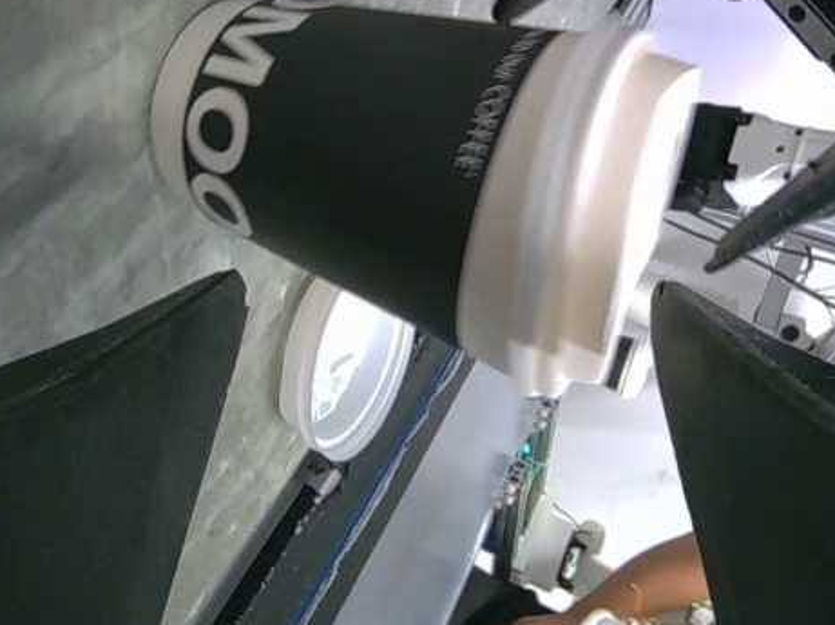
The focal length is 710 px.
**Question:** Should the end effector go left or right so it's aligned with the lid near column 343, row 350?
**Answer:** Left!

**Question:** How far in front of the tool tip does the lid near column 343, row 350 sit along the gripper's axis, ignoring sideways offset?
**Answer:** Estimated 0.065 metres.

